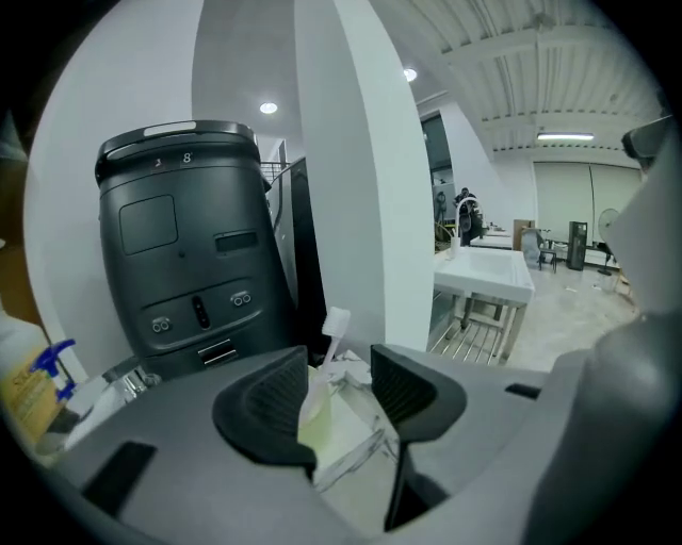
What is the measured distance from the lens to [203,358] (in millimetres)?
342

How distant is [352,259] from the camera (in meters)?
0.323

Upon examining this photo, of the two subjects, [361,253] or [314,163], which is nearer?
[361,253]

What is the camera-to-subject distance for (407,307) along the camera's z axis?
1.077 ft

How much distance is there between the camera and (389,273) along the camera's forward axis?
27.5cm

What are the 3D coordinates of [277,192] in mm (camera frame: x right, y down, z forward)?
(-341, -425, 788)

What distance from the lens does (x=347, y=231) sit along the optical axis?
0.312 metres

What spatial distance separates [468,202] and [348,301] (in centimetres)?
480.5

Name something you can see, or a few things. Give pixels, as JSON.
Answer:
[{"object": "pale cup", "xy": [321, 420]}]

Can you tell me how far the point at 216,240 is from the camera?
36.3 cm

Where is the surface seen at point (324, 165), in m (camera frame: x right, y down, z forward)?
(-0.036, -0.232, 0.317)

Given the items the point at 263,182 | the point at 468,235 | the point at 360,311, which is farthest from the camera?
the point at 468,235

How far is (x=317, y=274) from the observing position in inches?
27.63

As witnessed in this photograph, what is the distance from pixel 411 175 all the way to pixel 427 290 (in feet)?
0.883

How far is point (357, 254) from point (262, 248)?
0.322 metres

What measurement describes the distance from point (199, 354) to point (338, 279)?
452 mm

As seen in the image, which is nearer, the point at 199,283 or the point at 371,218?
the point at 371,218

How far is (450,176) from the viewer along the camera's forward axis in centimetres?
437.4
